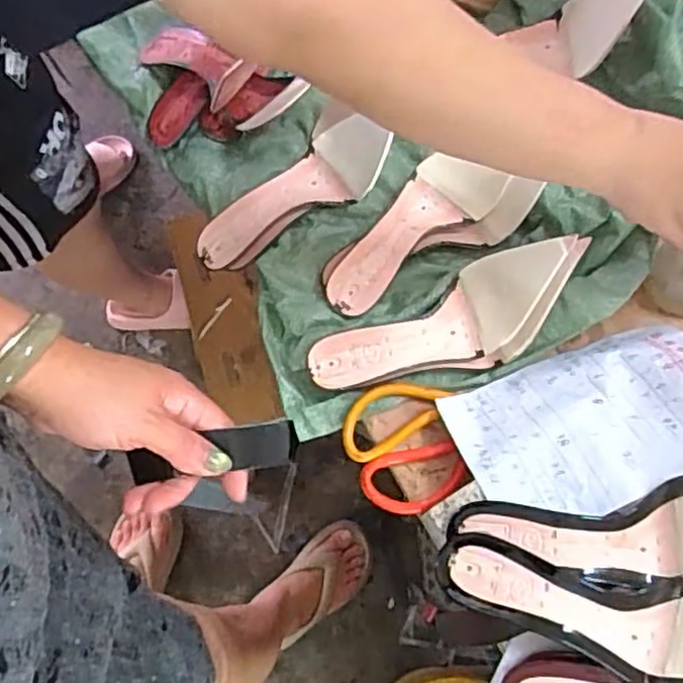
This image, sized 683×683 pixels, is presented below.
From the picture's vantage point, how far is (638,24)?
0.577 m

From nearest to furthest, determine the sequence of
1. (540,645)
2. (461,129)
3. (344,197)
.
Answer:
1. (461,129)
2. (540,645)
3. (344,197)

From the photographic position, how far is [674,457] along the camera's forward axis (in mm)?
508

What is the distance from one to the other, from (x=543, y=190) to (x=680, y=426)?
225 mm

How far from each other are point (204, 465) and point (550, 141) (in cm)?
29.7

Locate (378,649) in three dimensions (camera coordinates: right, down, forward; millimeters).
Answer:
(63, 525, 1178)

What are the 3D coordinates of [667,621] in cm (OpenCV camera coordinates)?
(21.7, 18.7, 45.9)

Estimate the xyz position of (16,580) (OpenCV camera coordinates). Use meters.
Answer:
(-0.143, 0.105, 0.304)

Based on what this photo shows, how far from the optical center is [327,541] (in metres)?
1.187

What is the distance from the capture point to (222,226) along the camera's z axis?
645mm

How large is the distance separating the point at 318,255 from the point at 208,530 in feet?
2.565

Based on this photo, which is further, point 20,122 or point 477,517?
point 20,122

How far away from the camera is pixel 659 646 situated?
45.5 centimetres

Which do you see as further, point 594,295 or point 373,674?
point 373,674

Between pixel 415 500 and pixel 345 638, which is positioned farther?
pixel 345 638

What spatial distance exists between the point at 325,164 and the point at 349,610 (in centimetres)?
84.8

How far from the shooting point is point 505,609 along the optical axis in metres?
0.470

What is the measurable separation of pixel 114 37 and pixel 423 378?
0.488m

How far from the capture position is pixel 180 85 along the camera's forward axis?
0.681 m

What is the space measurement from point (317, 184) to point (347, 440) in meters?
0.243

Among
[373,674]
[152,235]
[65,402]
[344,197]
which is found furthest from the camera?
[152,235]

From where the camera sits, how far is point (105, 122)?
5.237ft

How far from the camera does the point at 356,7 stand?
14.29 inches
